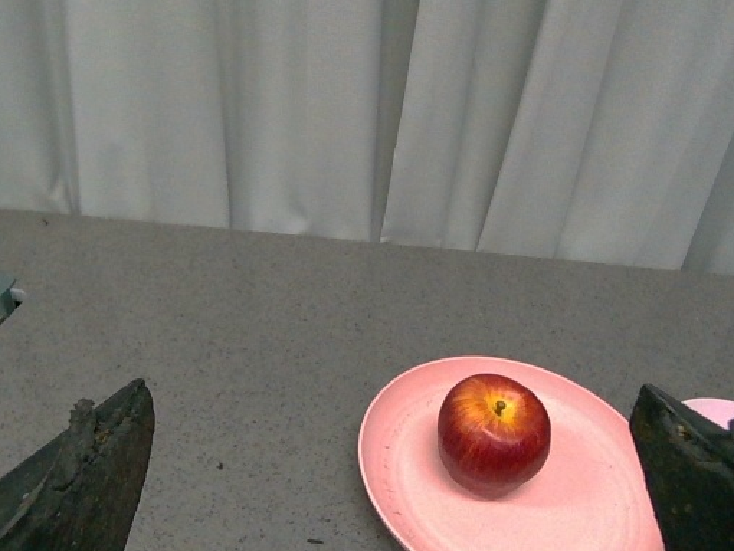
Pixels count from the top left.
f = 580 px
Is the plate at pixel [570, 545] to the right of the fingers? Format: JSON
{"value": true}
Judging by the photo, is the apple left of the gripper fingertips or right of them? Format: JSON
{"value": "right"}
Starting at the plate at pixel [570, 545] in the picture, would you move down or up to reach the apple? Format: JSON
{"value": "up"}
